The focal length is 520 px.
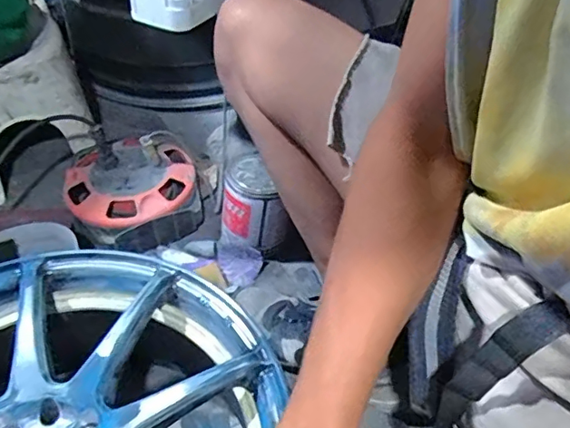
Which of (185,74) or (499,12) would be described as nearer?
(499,12)

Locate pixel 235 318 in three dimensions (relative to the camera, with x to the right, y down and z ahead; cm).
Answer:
(-4.8, 10.1, 50.7)

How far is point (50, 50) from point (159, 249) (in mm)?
355

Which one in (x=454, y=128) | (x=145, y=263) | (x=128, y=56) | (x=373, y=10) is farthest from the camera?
(x=373, y=10)

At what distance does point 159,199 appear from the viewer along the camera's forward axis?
79.1cm

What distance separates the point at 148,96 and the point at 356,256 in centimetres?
83.3

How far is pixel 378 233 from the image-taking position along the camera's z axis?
35.3 centimetres

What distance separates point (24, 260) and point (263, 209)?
325mm

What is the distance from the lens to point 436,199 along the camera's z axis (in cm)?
36.0

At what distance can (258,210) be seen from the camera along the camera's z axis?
29.90 inches

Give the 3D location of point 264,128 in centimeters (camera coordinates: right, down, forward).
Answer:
(-2.1, -8.9, 54.5)

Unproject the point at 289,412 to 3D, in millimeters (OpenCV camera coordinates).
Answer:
(3, 134, 354)

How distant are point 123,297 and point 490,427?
0.384 metres

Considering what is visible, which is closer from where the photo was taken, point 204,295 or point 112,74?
point 204,295

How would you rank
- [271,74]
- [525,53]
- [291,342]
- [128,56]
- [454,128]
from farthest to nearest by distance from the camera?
[128,56]
[291,342]
[271,74]
[454,128]
[525,53]

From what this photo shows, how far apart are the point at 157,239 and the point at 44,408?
1.190 feet

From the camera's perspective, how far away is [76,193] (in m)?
0.809

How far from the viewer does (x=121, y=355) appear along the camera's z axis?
0.485 metres

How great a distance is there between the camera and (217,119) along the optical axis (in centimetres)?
108.2

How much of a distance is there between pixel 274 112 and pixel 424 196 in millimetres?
205

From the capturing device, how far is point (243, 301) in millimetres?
699

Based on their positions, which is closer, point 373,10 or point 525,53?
point 525,53

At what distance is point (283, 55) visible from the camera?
1.651 ft
